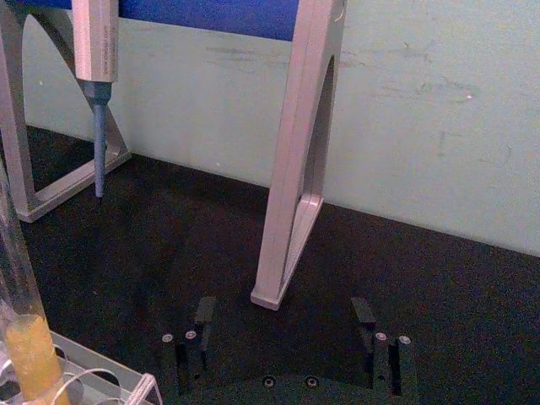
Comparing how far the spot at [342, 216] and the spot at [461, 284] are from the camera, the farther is the spot at [342, 216].
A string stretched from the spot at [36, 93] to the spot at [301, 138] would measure 48.1 cm.
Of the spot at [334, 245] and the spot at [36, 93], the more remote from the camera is the spot at [36, 93].
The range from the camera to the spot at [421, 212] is 38.7 cm.
